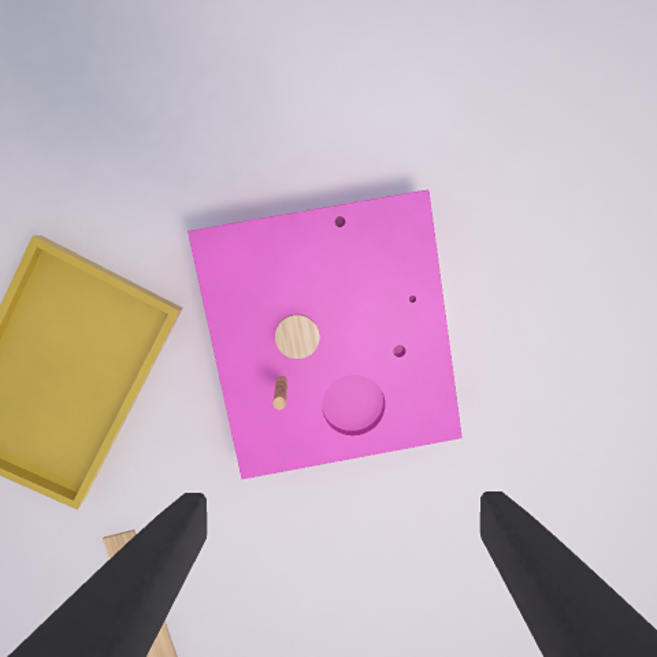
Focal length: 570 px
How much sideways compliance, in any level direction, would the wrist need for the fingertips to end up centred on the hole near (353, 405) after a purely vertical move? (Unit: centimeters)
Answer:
7.9 cm
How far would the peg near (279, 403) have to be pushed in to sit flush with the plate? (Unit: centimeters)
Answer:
5.4 cm
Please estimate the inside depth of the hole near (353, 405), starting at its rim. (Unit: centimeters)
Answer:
1.1 cm
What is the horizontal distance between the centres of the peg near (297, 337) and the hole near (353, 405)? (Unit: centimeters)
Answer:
7.1 cm
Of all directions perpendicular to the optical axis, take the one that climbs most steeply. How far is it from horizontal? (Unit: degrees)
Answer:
11°
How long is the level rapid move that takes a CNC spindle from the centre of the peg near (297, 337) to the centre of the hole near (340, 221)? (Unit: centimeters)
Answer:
9.1 cm
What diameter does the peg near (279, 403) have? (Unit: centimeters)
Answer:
0.9 cm
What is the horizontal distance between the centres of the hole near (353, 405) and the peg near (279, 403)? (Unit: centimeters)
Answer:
5.9 cm
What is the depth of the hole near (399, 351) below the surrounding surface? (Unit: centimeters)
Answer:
1.1 cm
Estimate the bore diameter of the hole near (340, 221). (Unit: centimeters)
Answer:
0.8 cm
